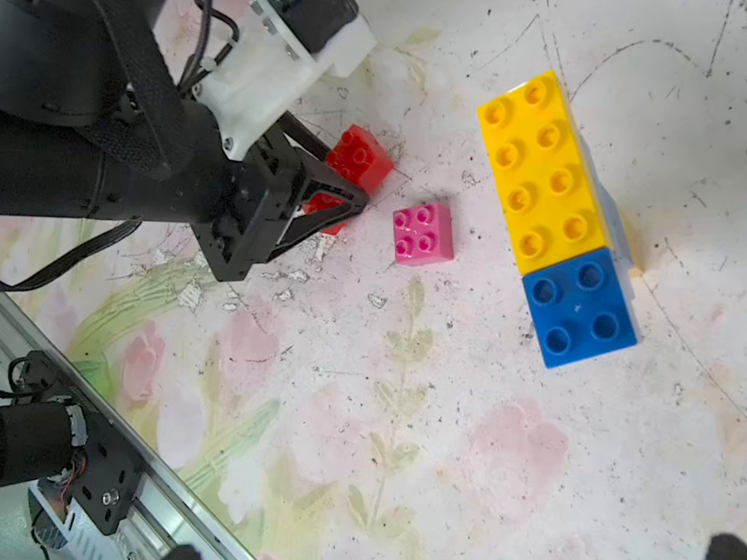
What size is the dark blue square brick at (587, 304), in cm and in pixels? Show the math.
True size ≈ 3.1 cm
Edge pixels: (533, 320), (625, 294)
Size in pixels = sqrt((625 - 533)^2 + (320 - 294)^2) = 96 px
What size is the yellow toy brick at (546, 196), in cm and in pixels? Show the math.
True size ≈ 6.2 cm
Edge pixels: (510, 91), (568, 258)
Size in pixels = sqrt((568 - 510)^2 + (258 - 91)^2) = 177 px
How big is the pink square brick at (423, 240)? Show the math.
True size ≈ 3.4 cm
Edge pixels: (421, 205), (425, 263)
Size in pixels = sqrt((425 - 421)^2 + (263 - 205)^2) = 58 px
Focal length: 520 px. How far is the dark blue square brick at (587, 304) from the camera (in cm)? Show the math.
Distance = focal length * true size / size in pixels = 520 * 3.1 / 96 = 16.8 cm
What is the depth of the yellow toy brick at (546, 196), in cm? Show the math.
Distance = focal length * true size / size in pixels = 520 * 6.2 / 177 = 18.2 cm
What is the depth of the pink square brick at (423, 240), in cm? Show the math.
Distance = focal length * true size / size in pixels = 520 * 3.4 / 58 = 30.5 cm
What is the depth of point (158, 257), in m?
0.457
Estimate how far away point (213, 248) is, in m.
0.276
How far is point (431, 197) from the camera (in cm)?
33.8
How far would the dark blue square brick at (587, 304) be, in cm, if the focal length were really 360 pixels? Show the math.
Distance = focal length * true size / size in pixels = 360 * 3.1 / 96 = 11.6 cm
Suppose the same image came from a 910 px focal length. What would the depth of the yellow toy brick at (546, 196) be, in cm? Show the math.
Distance = focal length * true size / size in pixels = 910 * 6.2 / 177 = 31.9 cm
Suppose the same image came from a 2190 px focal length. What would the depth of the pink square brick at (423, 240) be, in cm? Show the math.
Distance = focal length * true size / size in pixels = 2190 * 3.4 / 58 = 128.4 cm
